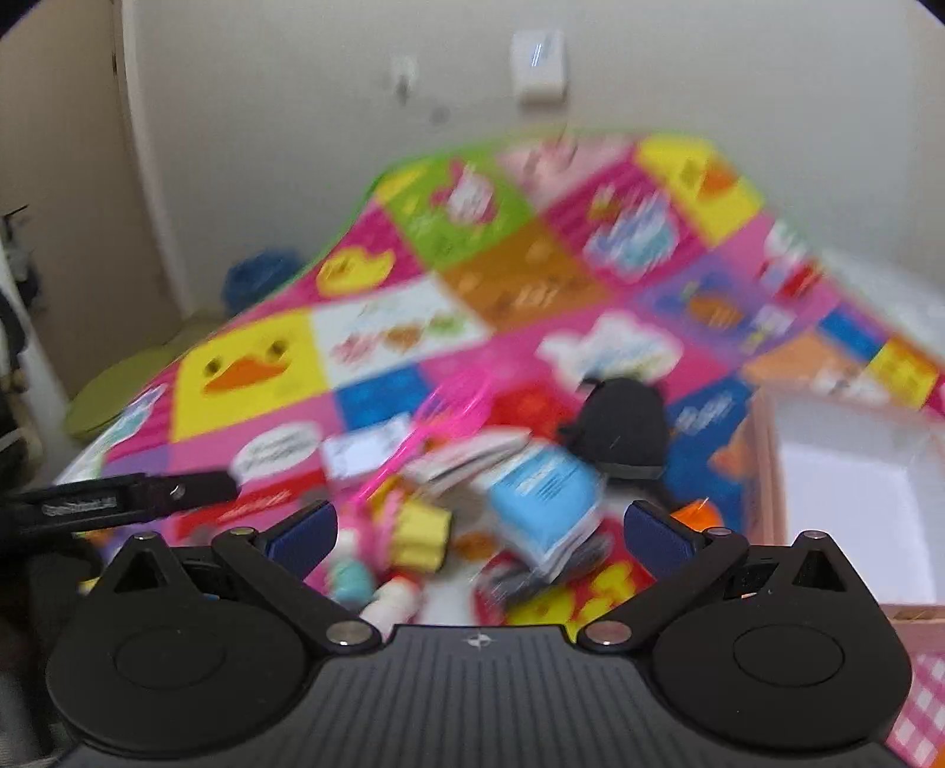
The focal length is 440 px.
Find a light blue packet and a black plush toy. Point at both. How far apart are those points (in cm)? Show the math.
Light blue packet: pixel (547, 503), depth ~ 25.5 cm
Black plush toy: pixel (621, 429), depth ~ 29.4 cm
Difference across the image ~ 7.1 cm
Depth difference = 29.4 - 25.5 = 3.9 cm
Distance = sqrt(difference across the image**2 + depth difference**2) = sqrt(7.1**2 + 3.9**2) = 8.1 cm
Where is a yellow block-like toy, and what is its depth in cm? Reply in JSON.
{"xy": [423, 532], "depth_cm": 25.3}
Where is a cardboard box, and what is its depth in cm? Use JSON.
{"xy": [768, 473], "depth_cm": 24.2}
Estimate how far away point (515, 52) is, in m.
0.899
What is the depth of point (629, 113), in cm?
92.9
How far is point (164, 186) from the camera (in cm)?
163.1
